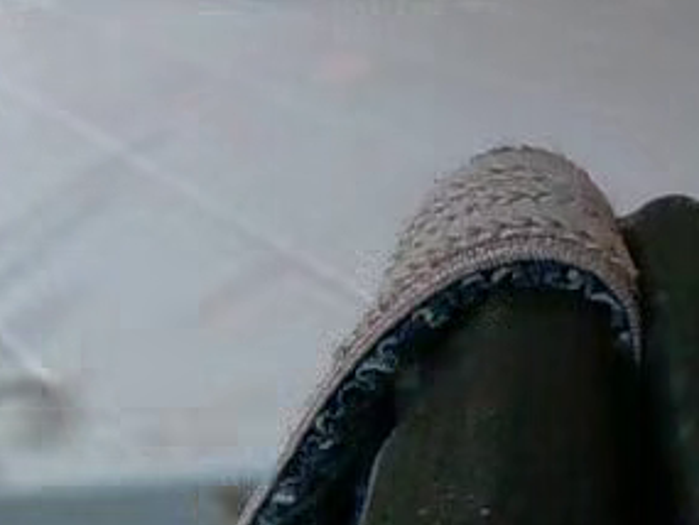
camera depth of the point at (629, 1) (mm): 785
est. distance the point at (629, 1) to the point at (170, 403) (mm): 591
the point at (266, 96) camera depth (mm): 591
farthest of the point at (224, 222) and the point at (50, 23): point at (50, 23)
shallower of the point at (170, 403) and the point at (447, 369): point at (447, 369)
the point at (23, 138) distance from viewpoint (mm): 557
